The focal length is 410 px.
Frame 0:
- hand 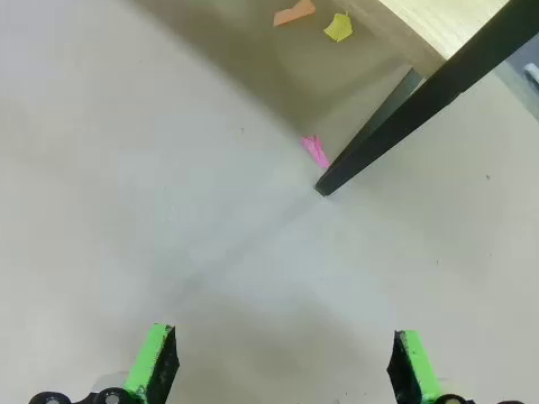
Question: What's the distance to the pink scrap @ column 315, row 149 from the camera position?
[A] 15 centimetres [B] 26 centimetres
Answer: B

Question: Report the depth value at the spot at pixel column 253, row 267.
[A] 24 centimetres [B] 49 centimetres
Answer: A

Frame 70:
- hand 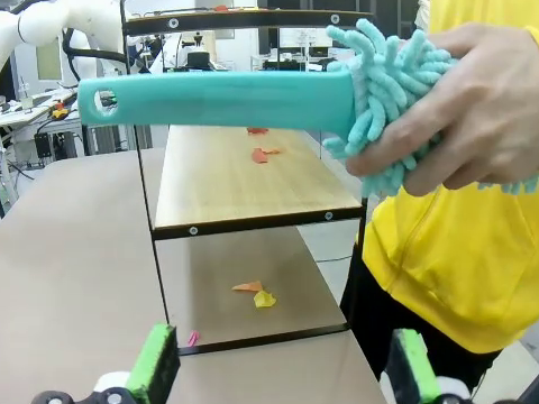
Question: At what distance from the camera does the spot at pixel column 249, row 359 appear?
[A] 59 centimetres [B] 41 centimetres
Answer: B

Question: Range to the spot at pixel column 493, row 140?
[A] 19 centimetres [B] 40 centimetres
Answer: A

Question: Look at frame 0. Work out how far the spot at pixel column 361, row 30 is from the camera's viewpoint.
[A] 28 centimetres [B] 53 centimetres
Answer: A

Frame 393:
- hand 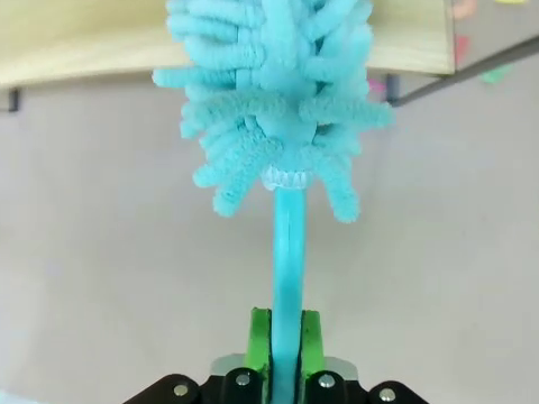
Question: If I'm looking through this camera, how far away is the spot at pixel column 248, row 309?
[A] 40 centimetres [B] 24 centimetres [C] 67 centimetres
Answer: A

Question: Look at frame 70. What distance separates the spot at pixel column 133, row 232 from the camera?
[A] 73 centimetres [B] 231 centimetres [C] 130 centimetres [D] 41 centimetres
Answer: A

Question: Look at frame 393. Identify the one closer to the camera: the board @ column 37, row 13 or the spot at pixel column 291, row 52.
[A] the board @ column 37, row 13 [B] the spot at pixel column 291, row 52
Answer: B

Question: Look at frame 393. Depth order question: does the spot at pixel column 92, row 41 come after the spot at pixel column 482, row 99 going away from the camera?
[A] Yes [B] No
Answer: B

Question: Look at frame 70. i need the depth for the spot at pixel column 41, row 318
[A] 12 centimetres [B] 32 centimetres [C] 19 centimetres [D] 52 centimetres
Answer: D

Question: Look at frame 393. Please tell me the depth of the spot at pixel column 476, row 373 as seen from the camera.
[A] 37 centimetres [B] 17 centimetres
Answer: A

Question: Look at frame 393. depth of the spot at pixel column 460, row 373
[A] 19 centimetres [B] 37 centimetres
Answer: B

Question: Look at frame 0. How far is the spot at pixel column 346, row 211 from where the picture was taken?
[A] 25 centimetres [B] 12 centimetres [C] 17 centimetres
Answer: A

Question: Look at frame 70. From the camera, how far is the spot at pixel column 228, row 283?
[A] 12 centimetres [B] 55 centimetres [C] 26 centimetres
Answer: B

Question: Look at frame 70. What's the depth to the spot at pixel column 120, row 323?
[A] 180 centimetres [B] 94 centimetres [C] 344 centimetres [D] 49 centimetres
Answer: D

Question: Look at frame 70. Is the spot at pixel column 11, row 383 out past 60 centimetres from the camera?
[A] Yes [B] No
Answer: B

